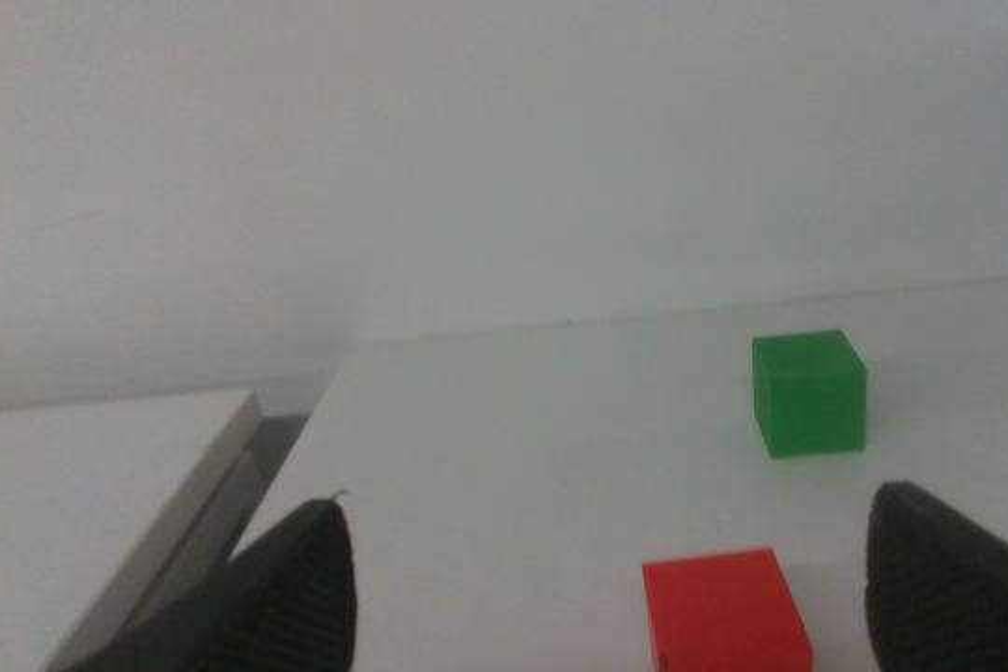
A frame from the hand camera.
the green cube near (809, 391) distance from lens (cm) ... 45.0
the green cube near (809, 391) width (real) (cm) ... 6.0
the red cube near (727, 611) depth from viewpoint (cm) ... 30.3
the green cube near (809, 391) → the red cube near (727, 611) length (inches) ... 7.0
